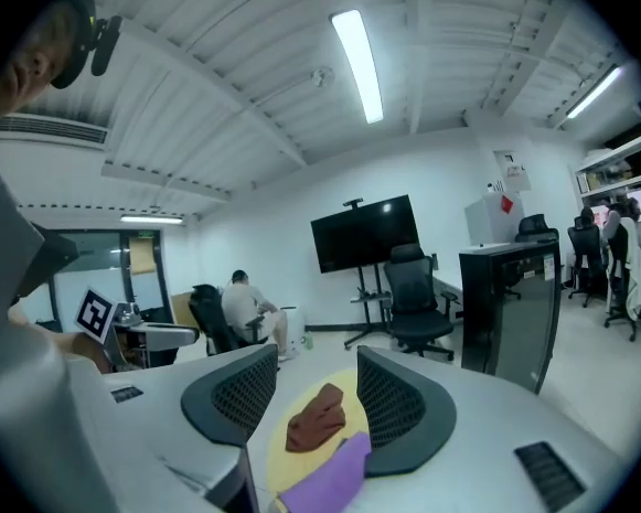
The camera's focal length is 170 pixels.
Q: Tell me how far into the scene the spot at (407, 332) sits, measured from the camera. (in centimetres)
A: roughly 154.8 centimetres
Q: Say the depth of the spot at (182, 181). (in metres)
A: roughly 3.291 metres
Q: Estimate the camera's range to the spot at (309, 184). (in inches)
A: roughly 148.4 inches
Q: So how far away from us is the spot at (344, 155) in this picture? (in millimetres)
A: roughly 3519 millimetres
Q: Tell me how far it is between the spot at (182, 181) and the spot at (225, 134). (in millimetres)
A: roughly 1923 millimetres
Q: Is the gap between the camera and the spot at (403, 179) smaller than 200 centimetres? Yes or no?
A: no
